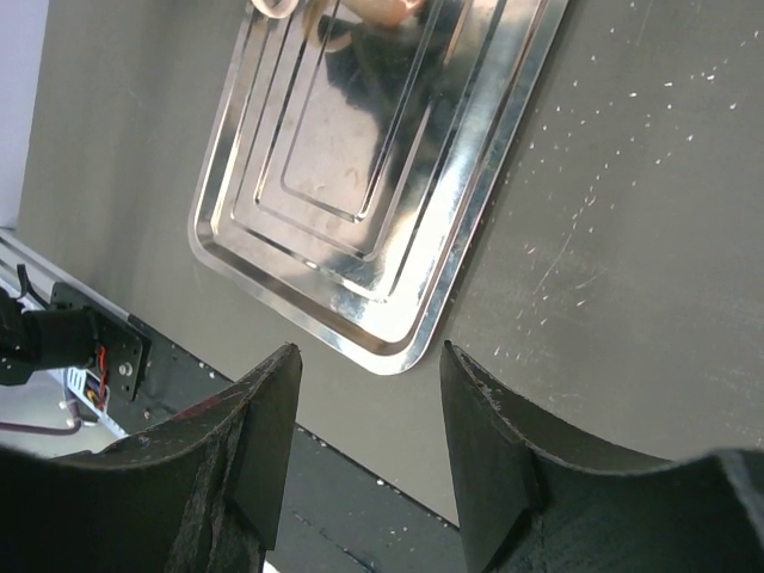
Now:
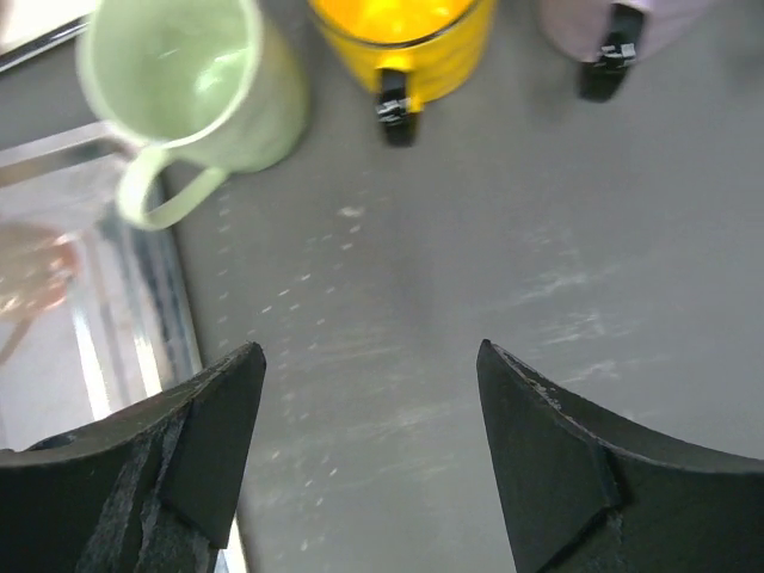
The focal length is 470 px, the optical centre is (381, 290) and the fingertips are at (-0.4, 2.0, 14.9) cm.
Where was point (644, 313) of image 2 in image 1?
out of view
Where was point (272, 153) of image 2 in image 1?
out of view
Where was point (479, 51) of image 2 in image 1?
out of view
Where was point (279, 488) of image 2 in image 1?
[512, 285]
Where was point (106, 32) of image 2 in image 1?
out of view
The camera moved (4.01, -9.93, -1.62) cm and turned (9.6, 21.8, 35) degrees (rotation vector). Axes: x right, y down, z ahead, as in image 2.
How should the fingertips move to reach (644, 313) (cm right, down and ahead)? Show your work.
In image 1: out of view, so can't triangulate
Depth by eye ≈ 26.4 cm
Right of the camera = (x - centre x) * depth / focal length = (644 - 381) * 26.4 / 470 = 14.8 cm
Down from the camera = (y - centre y) * depth / focal length = (313 - 290) * 26.4 / 470 = 1.3 cm
From the fingertips = (right, down, depth) - fingertips = (14.8, 1.3, 26.4) - (-0.4, 2.0, 14.9) = (15.2, -0.7, 11.5) cm
Between the fingers? no
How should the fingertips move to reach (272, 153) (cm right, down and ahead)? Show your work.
In image 1: out of view, so can't triangulate
Depth by eye ≈ 26.9 cm
Right of the camera = (x - centre x) * depth / focal length = (272 - 381) * 26.9 / 470 = -6.2 cm
Down from the camera = (y - centre y) * depth / focal length = (153 - 290) * 26.9 / 470 = -7.8 cm
From the fingertips = (right, down, depth) - fingertips = (-6.2, -7.8, 26.9) - (-0.4, 2.0, 14.9) = (-5.8, -9.8, 12.0) cm
Between the fingers? no
